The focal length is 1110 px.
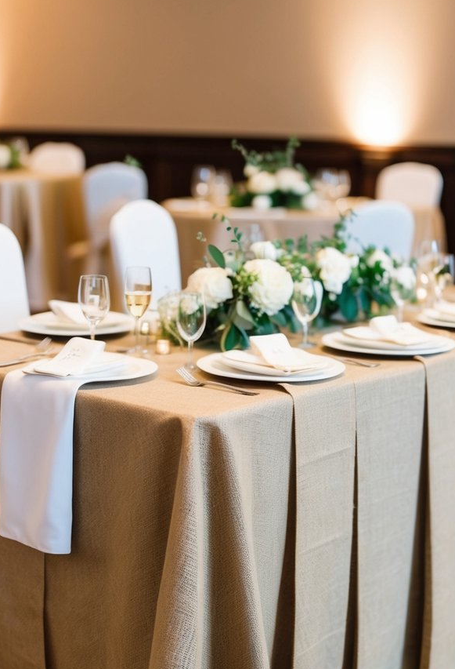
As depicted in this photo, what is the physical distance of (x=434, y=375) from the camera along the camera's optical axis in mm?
2448

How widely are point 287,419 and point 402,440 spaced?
1.41ft

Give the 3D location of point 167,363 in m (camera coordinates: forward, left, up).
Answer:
(2.39, 0.13, -0.06)

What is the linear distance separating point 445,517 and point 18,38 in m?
7.68

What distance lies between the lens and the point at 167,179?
8.66 m

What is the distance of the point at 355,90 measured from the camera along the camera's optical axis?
7521 mm

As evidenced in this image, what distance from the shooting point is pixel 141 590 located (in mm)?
1993

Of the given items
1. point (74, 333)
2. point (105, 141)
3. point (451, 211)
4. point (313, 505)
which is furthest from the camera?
point (105, 141)

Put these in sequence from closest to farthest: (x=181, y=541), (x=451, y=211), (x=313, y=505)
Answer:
(x=181, y=541) < (x=313, y=505) < (x=451, y=211)

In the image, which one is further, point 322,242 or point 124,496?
point 322,242

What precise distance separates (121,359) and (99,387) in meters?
0.13

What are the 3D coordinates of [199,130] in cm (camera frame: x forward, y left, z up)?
(838, 21, 152)

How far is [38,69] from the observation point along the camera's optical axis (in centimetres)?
921

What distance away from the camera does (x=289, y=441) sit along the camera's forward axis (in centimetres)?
210

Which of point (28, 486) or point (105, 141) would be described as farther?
point (105, 141)

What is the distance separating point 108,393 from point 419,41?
5649mm

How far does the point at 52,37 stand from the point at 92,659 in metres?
7.64

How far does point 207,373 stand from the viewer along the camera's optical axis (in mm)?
2279

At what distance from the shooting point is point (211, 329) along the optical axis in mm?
2639

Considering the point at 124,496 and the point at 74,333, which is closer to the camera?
the point at 124,496

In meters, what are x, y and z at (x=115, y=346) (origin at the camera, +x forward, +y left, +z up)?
(2.60, 0.26, -0.03)

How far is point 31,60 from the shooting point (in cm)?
926

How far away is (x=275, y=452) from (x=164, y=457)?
24cm
